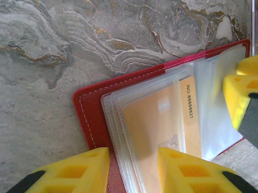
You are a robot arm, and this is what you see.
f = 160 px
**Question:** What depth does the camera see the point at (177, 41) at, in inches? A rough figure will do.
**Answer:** Approx. 4 in

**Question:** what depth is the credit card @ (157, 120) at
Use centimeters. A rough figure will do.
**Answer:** Approx. 10 cm

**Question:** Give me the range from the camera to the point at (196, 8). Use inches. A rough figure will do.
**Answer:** Approx. 4 in

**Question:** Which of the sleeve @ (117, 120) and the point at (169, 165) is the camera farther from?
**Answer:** The sleeve @ (117, 120)

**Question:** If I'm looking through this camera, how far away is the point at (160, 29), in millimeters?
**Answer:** Approx. 98 mm

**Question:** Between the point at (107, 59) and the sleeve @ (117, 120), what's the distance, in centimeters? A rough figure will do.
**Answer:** Approx. 3 cm

